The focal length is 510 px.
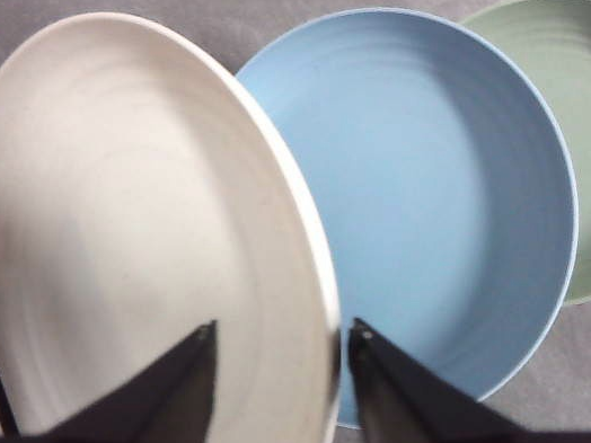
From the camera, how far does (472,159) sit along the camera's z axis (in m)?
0.24

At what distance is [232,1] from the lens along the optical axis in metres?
0.46

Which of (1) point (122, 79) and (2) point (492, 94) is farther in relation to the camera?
(2) point (492, 94)

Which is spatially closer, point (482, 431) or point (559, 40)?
point (482, 431)

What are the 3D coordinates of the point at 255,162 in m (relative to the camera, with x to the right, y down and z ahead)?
(-0.012, -0.017, 0.151)

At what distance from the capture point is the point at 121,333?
20.7 centimetres

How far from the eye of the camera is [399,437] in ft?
0.30

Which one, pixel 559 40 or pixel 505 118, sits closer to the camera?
pixel 505 118

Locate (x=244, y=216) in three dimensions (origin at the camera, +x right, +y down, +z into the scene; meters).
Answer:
(-0.017, -0.001, 0.166)

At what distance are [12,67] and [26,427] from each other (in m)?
0.14

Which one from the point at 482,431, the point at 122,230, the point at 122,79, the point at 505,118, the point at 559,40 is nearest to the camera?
the point at 482,431

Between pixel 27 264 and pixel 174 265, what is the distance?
0.255 feet

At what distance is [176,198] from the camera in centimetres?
18.6

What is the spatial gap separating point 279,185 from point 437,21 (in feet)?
0.44

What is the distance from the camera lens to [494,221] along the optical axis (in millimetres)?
236

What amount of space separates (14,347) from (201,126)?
13.5cm

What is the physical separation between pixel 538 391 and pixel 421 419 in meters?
0.36

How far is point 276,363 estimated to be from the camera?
0.15 meters

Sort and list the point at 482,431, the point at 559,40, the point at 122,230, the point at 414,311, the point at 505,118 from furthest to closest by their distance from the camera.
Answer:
the point at 559,40, the point at 414,311, the point at 505,118, the point at 122,230, the point at 482,431

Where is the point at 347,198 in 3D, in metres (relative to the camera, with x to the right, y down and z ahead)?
(0.028, -0.012, 0.279)

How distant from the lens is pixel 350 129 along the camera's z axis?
0.28 m

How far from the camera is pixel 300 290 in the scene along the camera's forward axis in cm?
14.2

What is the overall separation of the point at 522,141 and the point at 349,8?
1.178ft
